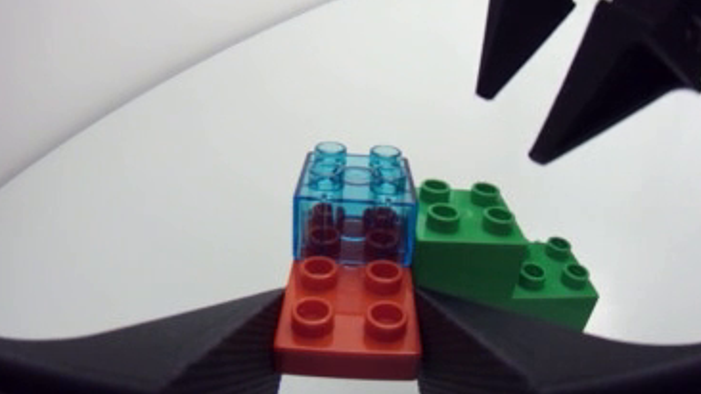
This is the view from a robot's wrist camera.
Quick one: depth of the point at <460, 113>? 17.4 inches
What depth would a depth sensor at the camera report for the point at <278, 266>? 12.7 inches
distance camera the point at <565, 232> 11.9 inches
Estimate how far from the lens the point at <353, 192> is. 4.4 inches
